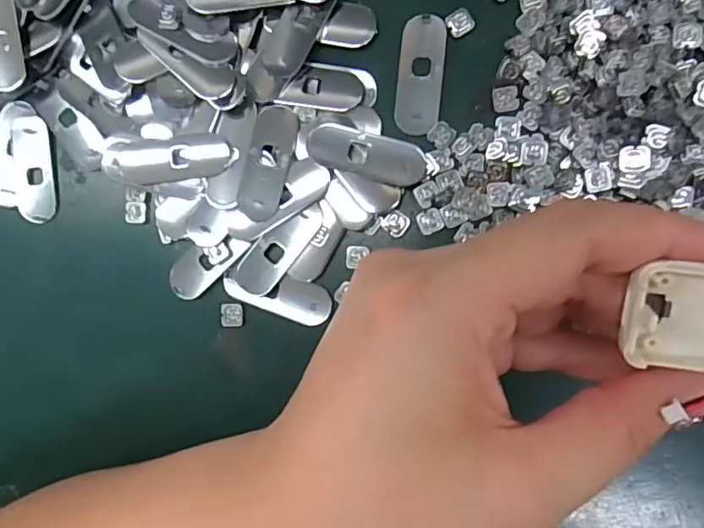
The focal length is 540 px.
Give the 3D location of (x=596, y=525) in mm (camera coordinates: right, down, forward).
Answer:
(123, 131, 269)

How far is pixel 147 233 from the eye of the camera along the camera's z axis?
24.8cm

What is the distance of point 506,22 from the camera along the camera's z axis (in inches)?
8.81

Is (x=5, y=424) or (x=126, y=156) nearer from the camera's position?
(x=126, y=156)

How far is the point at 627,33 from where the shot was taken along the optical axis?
0.211 m

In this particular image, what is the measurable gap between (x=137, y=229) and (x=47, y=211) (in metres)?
0.047

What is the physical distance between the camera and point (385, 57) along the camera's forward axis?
9.11 inches

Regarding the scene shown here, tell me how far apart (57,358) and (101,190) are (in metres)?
0.088

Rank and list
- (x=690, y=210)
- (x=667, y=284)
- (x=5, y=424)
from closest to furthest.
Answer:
(x=667, y=284) < (x=690, y=210) < (x=5, y=424)

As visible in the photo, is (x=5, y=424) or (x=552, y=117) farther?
(x=5, y=424)

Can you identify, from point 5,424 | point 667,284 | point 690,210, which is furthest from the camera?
point 5,424

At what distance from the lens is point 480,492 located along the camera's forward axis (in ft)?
0.365

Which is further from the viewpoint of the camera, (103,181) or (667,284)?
(103,181)

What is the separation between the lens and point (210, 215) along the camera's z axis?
0.779 ft

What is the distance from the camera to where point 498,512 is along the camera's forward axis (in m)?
0.110

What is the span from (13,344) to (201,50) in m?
0.172

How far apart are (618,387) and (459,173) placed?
0.122 m

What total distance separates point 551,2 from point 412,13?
56 millimetres

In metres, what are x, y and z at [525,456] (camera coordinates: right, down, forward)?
(0.038, 0.042, 0.116)

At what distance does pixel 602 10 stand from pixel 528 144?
0.059 meters

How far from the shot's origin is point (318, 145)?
229 mm

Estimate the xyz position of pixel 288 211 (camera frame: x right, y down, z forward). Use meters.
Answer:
(-0.028, -0.023, 0.232)

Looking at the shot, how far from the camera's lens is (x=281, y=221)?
0.233 metres
